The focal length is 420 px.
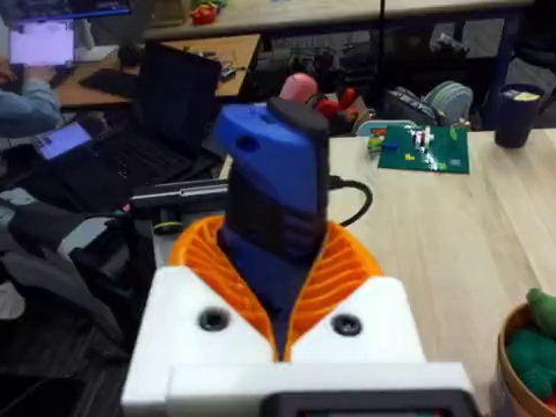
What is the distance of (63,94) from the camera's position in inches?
64.16

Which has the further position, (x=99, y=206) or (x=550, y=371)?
(x=99, y=206)

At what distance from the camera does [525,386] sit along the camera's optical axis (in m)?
0.390

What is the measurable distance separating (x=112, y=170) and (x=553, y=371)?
33.37 inches

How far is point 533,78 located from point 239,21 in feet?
6.648

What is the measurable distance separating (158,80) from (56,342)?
4.252 feet

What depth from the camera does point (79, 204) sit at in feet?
2.820

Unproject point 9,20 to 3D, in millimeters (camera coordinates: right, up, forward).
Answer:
(-1167, 821, 1810)

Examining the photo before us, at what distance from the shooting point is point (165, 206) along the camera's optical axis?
0.317 m

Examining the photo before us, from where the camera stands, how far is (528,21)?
203.0 centimetres

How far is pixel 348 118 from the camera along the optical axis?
112.7 cm

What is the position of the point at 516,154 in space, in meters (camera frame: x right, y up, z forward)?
(0.444, 0.101, 0.796)

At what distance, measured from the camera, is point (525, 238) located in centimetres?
64.2

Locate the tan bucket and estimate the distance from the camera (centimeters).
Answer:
(550, 371), 39.2 centimeters

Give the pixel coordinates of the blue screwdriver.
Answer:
(272, 197)

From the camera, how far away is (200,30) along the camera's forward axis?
2.110 meters

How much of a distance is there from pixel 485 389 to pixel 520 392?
11.5 centimetres

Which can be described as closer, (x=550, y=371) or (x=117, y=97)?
(x=550, y=371)
